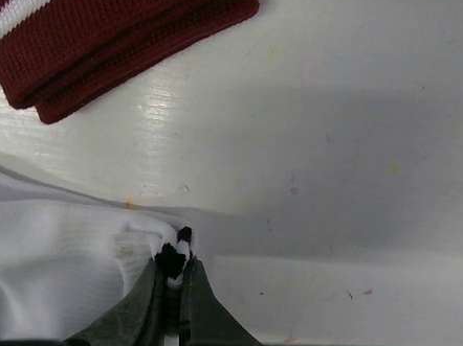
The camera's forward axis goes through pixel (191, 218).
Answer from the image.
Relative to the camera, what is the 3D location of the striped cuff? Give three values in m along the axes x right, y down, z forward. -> (-0.028, -0.044, 0.096)
